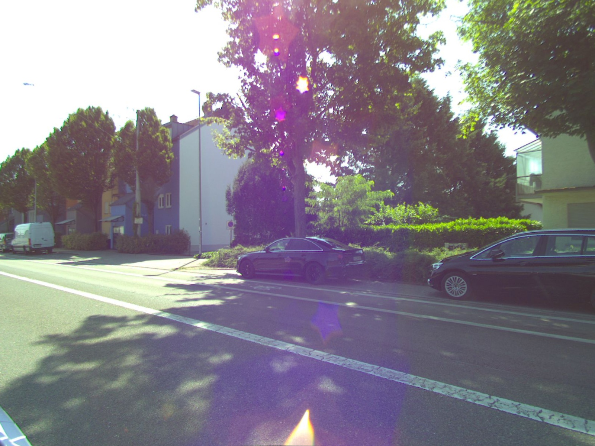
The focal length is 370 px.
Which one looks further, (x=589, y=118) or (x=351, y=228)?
(x=351, y=228)

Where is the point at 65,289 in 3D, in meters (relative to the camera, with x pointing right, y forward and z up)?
(-6.19, 9.66, -1.72)

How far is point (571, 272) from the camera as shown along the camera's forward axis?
293 inches

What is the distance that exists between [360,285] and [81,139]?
31.2m

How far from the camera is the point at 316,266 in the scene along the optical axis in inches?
439

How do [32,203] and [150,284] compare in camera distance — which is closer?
[150,284]

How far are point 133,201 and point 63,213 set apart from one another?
22.2m

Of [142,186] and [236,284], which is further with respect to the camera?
[142,186]

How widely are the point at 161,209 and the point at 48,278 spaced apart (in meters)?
20.3

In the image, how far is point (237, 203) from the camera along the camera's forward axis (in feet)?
70.2

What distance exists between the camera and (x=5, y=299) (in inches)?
325

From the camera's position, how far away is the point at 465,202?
34924 mm

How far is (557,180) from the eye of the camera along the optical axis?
1677 cm

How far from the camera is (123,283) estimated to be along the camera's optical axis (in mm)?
11056

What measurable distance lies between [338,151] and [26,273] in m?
13.0

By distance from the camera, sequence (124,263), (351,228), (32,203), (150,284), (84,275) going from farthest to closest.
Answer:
(32,203)
(124,263)
(351,228)
(84,275)
(150,284)

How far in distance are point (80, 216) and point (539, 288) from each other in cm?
4157

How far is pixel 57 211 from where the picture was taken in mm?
42288

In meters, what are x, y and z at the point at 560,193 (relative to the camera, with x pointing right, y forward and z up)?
(11.25, 16.38, 1.22)

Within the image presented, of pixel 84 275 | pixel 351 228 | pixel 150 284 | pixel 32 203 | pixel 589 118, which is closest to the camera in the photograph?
pixel 589 118

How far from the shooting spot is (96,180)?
3411cm

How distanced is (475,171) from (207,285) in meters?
36.3

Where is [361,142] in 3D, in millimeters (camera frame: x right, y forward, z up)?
(2602, 15258, 3191)
